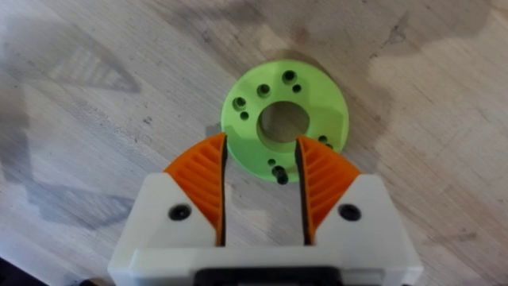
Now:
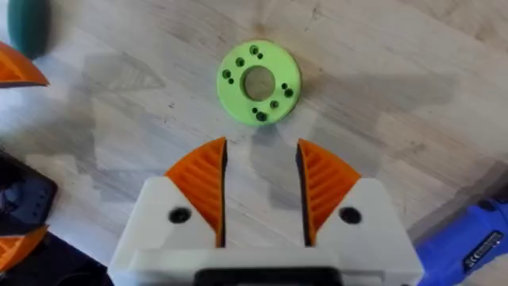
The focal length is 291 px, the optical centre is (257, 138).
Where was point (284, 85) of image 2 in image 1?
[322, 138]
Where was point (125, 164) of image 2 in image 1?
[74, 182]
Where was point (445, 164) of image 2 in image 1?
[492, 258]
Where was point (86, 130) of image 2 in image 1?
[14, 127]
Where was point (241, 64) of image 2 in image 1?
[265, 94]
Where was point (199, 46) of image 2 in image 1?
[201, 43]
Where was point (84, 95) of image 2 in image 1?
[9, 77]
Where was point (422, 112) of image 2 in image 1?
[491, 198]
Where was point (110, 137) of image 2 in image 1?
[53, 144]
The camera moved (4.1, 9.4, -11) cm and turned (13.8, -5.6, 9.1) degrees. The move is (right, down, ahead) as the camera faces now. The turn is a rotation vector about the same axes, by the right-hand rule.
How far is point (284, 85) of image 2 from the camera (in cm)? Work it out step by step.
In image 1: (322, 138)
Lens distortion: small
With the camera's turn undone = (322, 138) rotated by (-13.8, 5.6, -9.1) degrees = (360, 197)
Parallax in y = 197 − 85 = 112 px
Pixels from centre = 197 − 138 = 59 px
Depth = (focal length × move down − pixels from centre × move ahead) / parallax = (291 × 9.4 − 59 × (-11)) / 112 = (2735.4 − (-649)) / 112 = 3384.4 / 112 = 30.2 cm
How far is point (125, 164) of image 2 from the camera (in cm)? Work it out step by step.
In image 1: (74, 182)
Lens distortion: small
With the camera's turn undone = (74, 182) rotated by (-13.8, 5.6, -9.1) degrees = (114, 281)
Parallax in y = 281 − 164 = 117 px
Pixels from centre = 281 − 138 = 143 px
Depth = (focal length × move down − pixels from centre × move ahead) / parallax = (291 × 9.4 − 143 × (-11)) / 117 = (2735.4 − (-1573)) / 117 = 4308.4 / 117 = 36.8 cm
